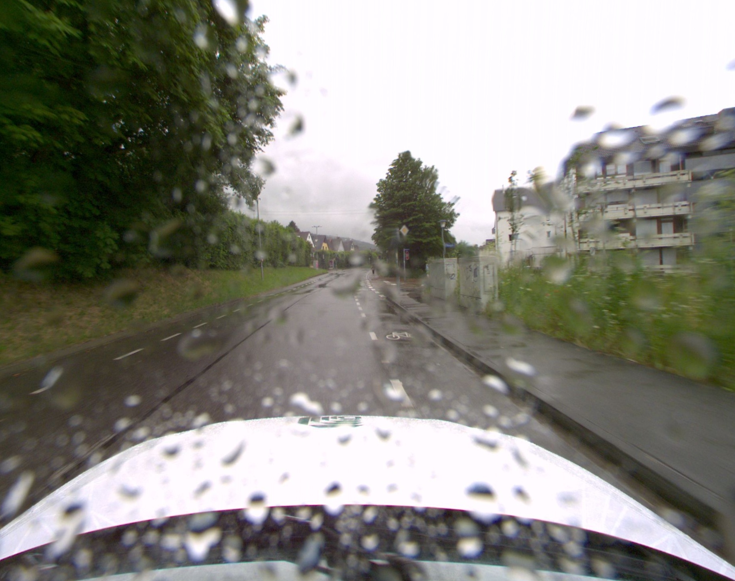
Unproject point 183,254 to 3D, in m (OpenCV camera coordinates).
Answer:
(-9.87, -1.88, 19.59)

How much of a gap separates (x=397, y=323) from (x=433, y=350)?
10.5 feet

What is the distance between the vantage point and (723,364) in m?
5.01

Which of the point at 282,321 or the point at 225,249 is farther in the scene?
the point at 225,249

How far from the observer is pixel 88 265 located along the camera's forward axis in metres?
10.2

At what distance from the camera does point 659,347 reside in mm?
5892

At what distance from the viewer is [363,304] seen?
1575cm

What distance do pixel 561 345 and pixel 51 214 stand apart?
1191 cm

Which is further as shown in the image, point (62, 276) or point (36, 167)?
point (62, 276)

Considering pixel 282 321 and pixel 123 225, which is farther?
pixel 123 225

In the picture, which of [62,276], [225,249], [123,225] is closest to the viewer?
[62,276]

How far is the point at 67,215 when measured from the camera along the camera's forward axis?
10799 millimetres

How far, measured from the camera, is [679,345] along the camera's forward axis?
544cm

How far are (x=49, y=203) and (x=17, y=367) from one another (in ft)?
11.7

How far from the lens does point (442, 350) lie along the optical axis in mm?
7318

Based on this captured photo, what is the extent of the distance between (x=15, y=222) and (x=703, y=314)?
40.1 feet

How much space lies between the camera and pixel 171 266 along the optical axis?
703 inches

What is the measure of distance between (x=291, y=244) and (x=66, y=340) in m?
46.1

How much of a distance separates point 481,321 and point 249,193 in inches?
547

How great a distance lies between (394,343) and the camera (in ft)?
25.6

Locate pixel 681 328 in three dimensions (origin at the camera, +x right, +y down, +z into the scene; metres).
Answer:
(3.98, 0.46, 5.53)

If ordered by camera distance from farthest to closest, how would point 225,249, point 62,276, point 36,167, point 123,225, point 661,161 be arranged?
point 661,161
point 225,249
point 123,225
point 62,276
point 36,167

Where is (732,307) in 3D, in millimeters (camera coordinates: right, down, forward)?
(5224, 224, 6306)
